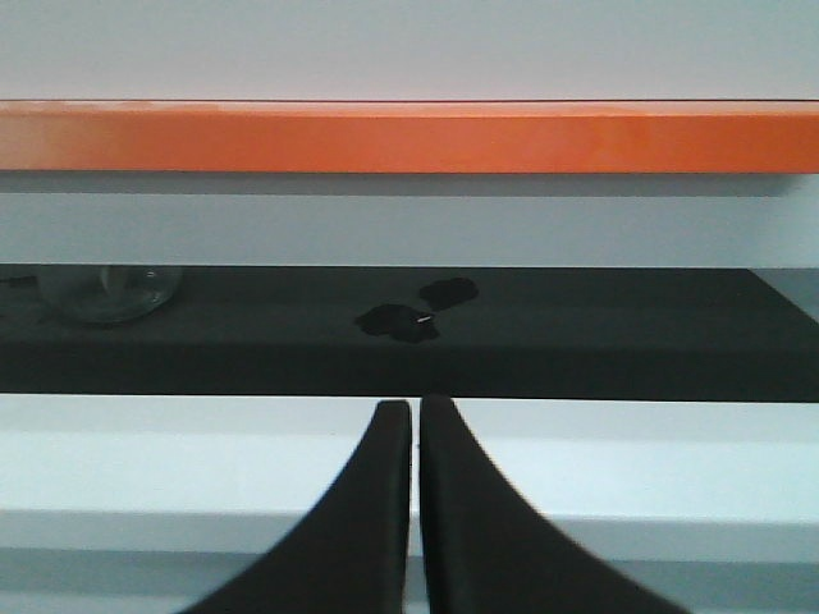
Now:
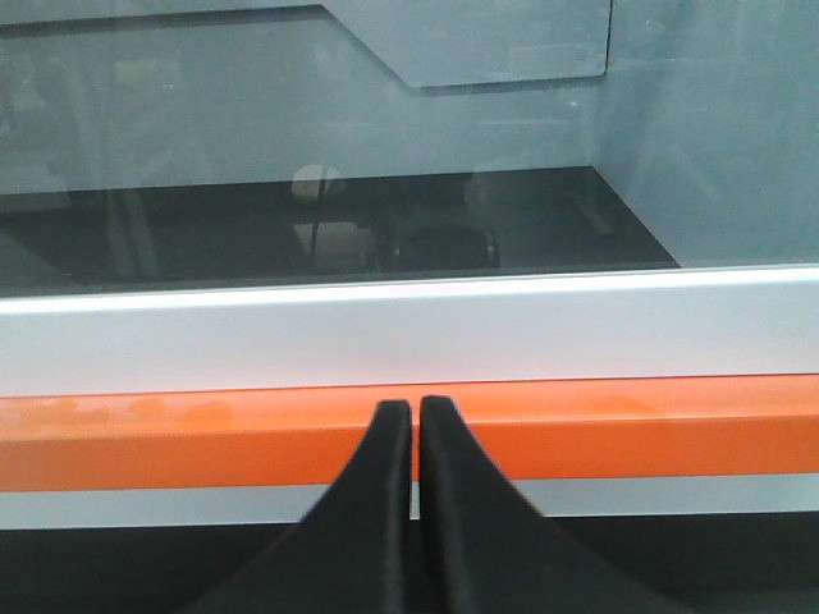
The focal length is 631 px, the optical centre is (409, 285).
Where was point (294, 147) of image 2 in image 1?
hidden
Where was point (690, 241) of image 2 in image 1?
hidden
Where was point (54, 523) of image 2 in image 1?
[29, 255]
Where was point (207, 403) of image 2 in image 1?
[194, 105]
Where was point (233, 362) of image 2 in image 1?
[221, 67]
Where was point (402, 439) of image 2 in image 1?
on the gripper
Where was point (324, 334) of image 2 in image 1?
[312, 37]
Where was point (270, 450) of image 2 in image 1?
[253, 137]
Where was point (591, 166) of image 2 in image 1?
hidden
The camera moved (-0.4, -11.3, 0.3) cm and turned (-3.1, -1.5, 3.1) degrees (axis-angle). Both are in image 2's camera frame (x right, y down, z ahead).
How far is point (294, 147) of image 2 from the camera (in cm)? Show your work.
In image 1: hidden, so can't triangulate
Estimated depth ≈ 92.9 cm
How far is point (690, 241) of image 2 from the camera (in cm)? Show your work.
In image 1: hidden, so can't triangulate
Estimated depth ≈ 60.3 cm
